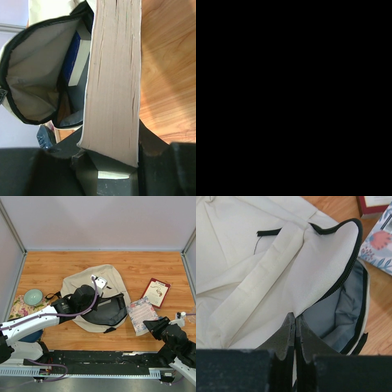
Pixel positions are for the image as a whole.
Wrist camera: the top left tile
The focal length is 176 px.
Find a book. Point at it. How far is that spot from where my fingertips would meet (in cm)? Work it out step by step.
Where the fingertips would meet: at (106, 118), depth ≈ 14.9 cm
Book: at (116, 73), depth ≈ 8.5 cm
Forward = object depth - fingertip depth = 8.5 - 14.9 = -6.4 cm
Right of the fingertips ≈ 0.7 cm
Down from the fingertips ≈ -2.9 cm
Distance = √(forward² + right² + down²) = √((-6.4)² + 0.7² + (-2.9)²) = 7.1 cm
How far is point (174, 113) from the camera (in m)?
0.248
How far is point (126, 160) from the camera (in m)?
0.076
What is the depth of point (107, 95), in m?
0.081
